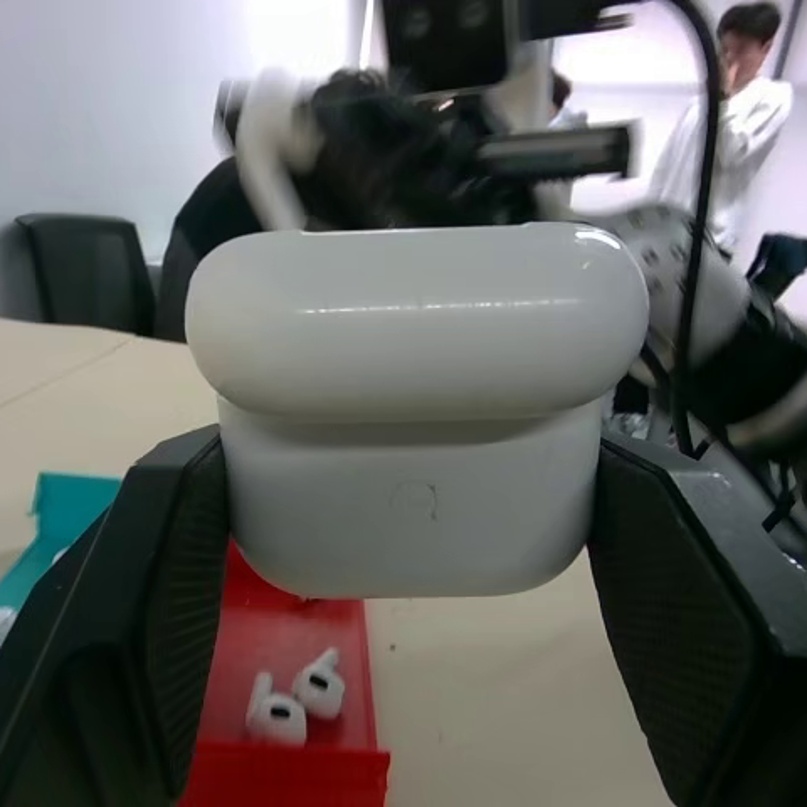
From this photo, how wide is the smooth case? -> ~49 mm
